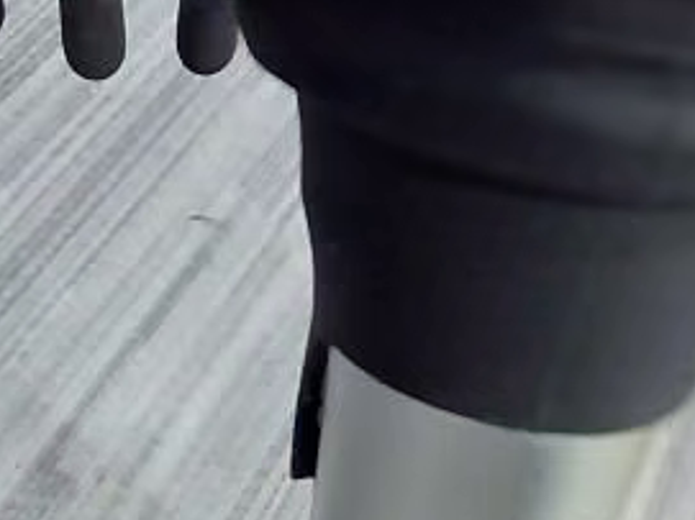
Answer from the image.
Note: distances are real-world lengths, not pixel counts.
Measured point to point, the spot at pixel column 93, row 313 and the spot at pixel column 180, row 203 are 12.7 cm apart.
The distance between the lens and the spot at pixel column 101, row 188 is 64.4 cm.
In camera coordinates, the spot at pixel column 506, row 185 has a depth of 5.1 cm.
